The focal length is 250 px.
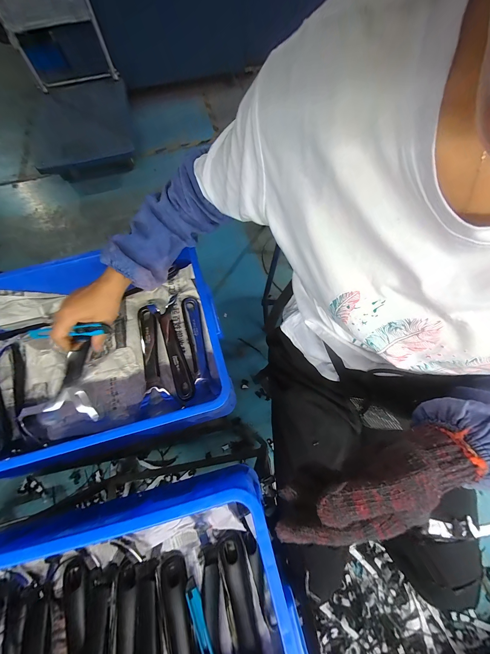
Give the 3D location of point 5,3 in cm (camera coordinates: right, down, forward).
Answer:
(-125.2, -169.1, 129.1)

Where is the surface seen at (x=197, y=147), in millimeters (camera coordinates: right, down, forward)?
(-310, -1165, 1606)

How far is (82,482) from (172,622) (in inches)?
30.70

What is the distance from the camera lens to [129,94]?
5.093 ft

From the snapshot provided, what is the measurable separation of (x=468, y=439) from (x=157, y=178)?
186.8cm

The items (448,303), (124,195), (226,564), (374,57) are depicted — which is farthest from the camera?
(124,195)

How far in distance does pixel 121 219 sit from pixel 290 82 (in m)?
1.477

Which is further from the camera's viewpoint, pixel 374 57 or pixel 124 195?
pixel 124 195

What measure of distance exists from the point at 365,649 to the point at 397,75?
4.042 ft

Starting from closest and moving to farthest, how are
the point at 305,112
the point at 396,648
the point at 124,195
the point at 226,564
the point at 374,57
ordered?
the point at 374,57, the point at 305,112, the point at 226,564, the point at 396,648, the point at 124,195

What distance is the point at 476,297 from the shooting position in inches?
7.49

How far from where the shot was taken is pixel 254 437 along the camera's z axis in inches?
38.36

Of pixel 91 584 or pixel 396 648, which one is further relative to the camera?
pixel 396 648

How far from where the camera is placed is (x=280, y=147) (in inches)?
8.26

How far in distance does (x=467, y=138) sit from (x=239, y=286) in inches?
44.85

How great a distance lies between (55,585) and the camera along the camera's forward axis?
1.287ft

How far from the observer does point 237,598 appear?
14.43 inches

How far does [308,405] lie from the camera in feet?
1.464

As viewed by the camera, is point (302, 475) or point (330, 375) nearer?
point (302, 475)

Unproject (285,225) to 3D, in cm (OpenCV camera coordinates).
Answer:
(4.3, -10.8, 26.2)

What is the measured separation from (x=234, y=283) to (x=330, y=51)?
110.9 centimetres

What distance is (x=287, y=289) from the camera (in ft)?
1.613

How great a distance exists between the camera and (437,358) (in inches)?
10.50
